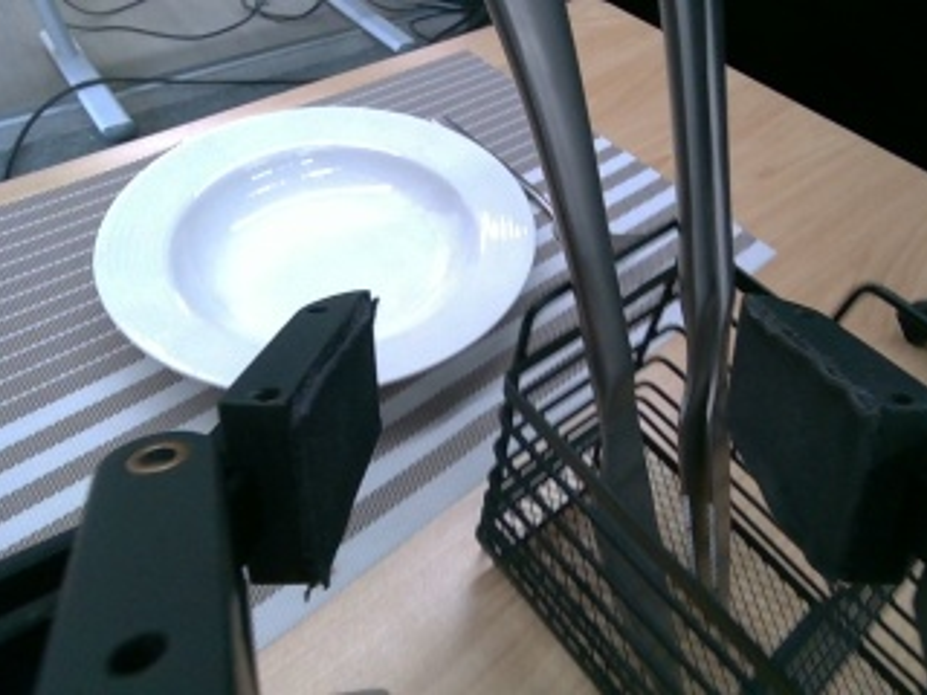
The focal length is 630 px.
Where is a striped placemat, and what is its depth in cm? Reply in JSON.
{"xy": [30, 389], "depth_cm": 28.0}
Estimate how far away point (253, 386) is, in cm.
7.6
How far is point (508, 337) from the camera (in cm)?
32.4
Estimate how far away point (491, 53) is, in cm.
51.1
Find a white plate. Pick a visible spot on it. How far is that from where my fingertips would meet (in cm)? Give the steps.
Where the fingertips would meet: pixel (543, 320), depth ≈ 10.8 cm
White plate: pixel (314, 204), depth ≈ 36.1 cm
Forward = object depth - fingertip depth = 36.1 - 10.8 = 25.3 cm
Right of the fingertips ≈ -12.0 cm
Down from the fingertips ≈ -7.8 cm
Straight-line distance = √(forward² + right² + down²) = √(25.3² + (-12.0)² + (-7.8)²) = 29.1 cm
